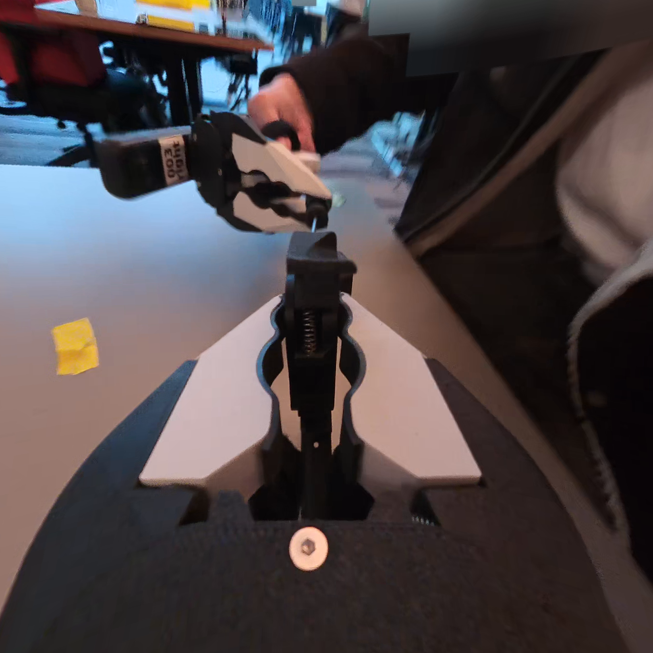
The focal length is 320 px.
**Can you tell how far pixel (100, 2) is from the camera?
(A) 1213 millimeters
(B) 1871 millimeters**
(A)

**Distance from camera: which is greater, pixel (255, 244) or pixel (274, 204)?
(A) pixel (255, 244)
(B) pixel (274, 204)**
(A)

**Given pixel (87, 83) and pixel (210, 404), return the one farther from the camera.
(A) pixel (210, 404)
(B) pixel (87, 83)**
(B)

**Measure pixel (255, 244) to pixel (210, 404), straight line.
(A) 316 millimeters
(B) 810 millimeters
(C) 506 millimeters
(D) 197 millimeters**
(A)

